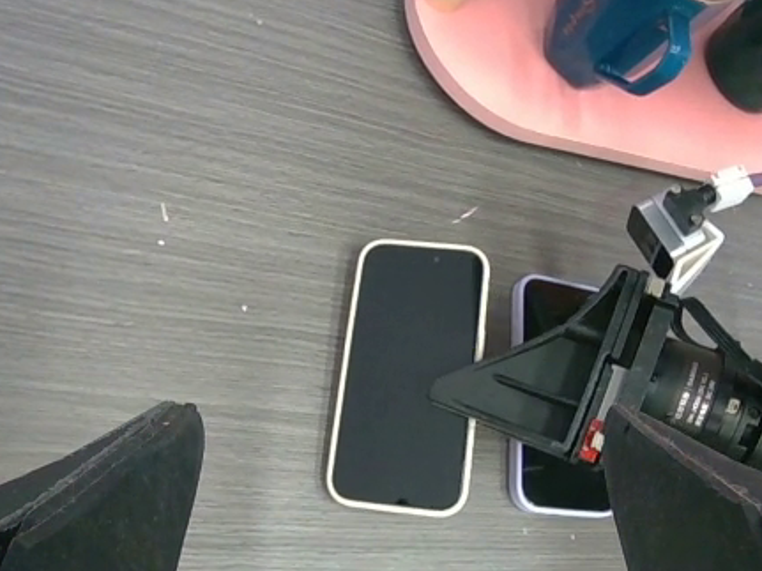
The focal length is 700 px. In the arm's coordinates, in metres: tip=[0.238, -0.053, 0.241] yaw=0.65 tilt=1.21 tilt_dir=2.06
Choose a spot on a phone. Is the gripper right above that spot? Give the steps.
Phone: at (418, 315)
Spot straight below the gripper: (229, 499)
Gap right in the image: about 0.098 m
Gap up in the image: about 0.106 m
Image right, in the arm's axes = (cos(yaw), sin(yaw)) = (cos(0.65), sin(0.65)) = (0.796, 0.605)
Image up, in the arm's axes = (-sin(yaw), cos(yaw)) = (-0.605, 0.796)
Move = gap right * image right + gap up * image up = 0.098 * (0.796, 0.605) + 0.106 * (-0.605, 0.796) = (0.014, 0.144) m
New position = tip + move = (0.238, -0.053) + (0.014, 0.144) = (0.252, 0.091) m
Length of the move = sqrt(0.014^2 + 0.144^2) = 0.145 m
Lined up (within 0.02 m)? 0.145 >= 0.02, so no
